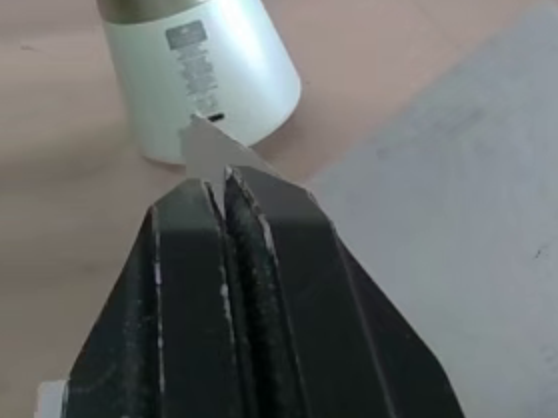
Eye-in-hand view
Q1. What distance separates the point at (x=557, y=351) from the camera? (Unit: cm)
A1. ~13.9 centimetres

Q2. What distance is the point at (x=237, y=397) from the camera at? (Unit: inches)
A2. ~2.5 inches

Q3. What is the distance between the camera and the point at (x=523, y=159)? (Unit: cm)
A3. ~16.5 centimetres

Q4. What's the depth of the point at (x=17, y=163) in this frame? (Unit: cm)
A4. ~34.5 centimetres

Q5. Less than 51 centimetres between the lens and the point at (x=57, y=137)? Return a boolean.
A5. true

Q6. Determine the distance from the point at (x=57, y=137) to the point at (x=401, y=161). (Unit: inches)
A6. ~8.5 inches

